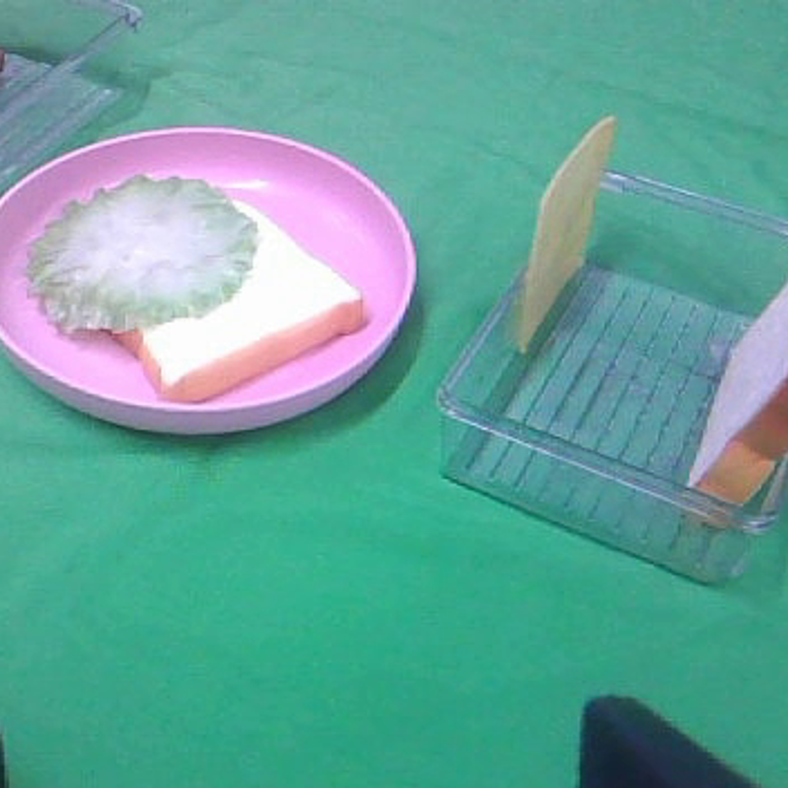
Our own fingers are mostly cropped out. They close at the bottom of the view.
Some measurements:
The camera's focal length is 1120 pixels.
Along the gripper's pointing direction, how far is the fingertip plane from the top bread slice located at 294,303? 16.0 inches
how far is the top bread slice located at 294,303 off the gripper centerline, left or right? right 0.6 inches
